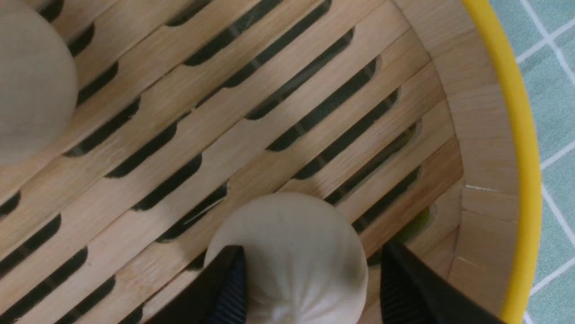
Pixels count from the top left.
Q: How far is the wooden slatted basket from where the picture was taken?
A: The range from the camera to the wooden slatted basket is 16 centimeters.
